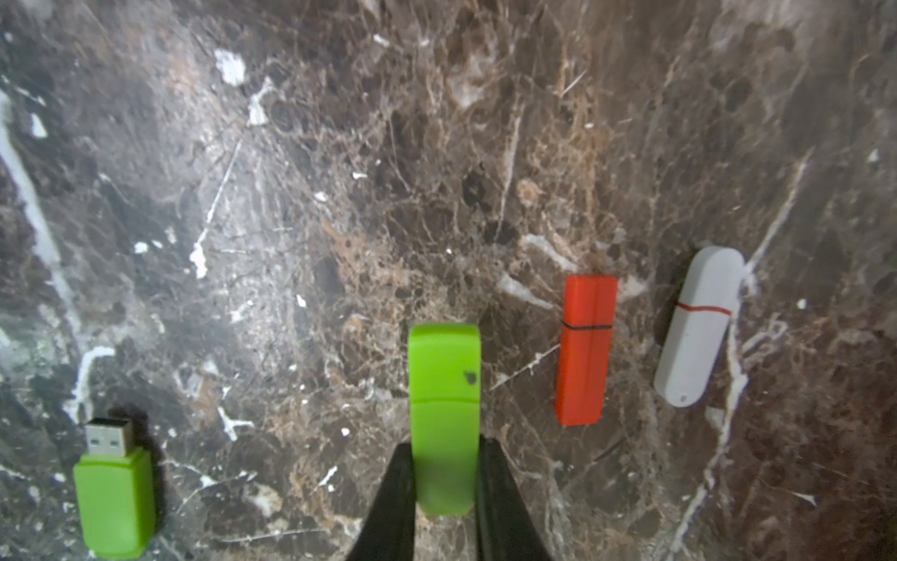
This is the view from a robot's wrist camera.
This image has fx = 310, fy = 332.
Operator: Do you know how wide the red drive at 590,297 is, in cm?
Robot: 1.8 centimetres
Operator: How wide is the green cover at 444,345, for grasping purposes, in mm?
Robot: 18 millimetres
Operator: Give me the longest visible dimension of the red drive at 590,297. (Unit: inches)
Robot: 2.2 inches
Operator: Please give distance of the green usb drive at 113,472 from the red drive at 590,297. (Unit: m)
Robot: 0.176 metres
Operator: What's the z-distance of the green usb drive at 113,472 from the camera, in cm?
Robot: 10.9 centimetres
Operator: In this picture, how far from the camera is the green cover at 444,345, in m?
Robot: 0.076 metres
